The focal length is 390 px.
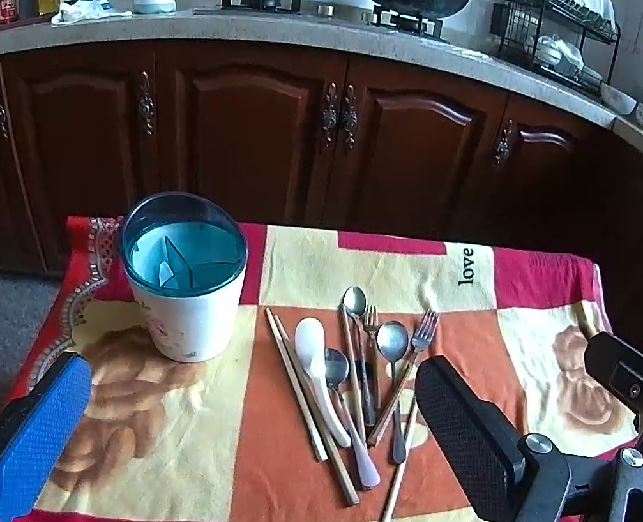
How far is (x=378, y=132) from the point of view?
855 mm

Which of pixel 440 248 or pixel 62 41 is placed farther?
pixel 62 41

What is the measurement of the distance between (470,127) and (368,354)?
66.7 cm

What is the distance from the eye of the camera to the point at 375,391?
0.409 m

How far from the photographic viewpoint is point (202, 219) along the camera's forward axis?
1.293ft

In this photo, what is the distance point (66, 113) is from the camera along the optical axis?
28.54 inches

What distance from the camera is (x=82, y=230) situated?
18.39 inches

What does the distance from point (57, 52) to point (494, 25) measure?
142.3cm

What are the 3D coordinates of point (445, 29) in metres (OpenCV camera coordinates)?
(0.488, -0.825, 1.209)

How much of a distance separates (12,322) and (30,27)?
85.3 centimetres

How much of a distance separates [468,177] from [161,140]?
2.474 ft

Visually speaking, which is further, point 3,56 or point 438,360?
point 3,56

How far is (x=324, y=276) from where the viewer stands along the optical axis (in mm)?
509

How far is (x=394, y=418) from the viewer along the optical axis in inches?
15.19

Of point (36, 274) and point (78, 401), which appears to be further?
point (36, 274)

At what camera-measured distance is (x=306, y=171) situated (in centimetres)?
90.3

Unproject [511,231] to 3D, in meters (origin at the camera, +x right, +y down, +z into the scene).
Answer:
(0.569, -0.081, 1.070)

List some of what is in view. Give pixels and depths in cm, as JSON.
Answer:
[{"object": "white spoon", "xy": [312, 346], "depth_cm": 40.5}, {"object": "patchwork cloth", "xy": [449, 296], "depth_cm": 53.8}]
